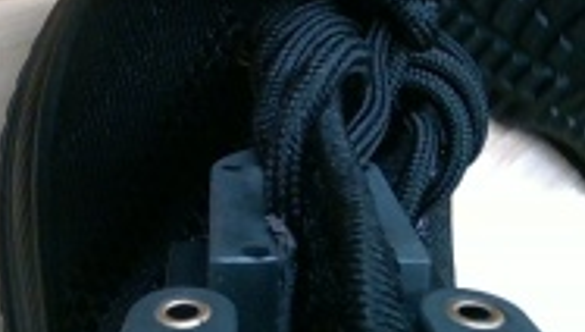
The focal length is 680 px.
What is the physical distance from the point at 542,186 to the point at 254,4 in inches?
7.99

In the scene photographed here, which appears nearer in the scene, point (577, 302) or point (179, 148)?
point (179, 148)

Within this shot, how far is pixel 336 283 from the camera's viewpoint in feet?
0.262

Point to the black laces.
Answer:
(358,104)

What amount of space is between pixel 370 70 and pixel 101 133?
0.051 m

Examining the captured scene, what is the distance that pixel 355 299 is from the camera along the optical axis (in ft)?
0.249

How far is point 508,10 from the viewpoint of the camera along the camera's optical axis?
0.895 ft

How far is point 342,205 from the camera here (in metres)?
0.084

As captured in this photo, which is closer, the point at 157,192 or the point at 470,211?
the point at 157,192

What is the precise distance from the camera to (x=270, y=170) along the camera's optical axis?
0.093 meters

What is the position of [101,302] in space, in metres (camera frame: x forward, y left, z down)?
(0.120, 0.035, 0.025)

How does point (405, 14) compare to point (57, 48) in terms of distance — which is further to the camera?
point (57, 48)

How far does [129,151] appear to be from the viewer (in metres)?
0.123

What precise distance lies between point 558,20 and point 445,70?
174 millimetres

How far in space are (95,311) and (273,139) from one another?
5.2 centimetres

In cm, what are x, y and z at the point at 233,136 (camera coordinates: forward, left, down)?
(12.2, 1.1, -0.5)

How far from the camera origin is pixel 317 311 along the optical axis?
0.082 m

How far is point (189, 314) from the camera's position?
74 mm
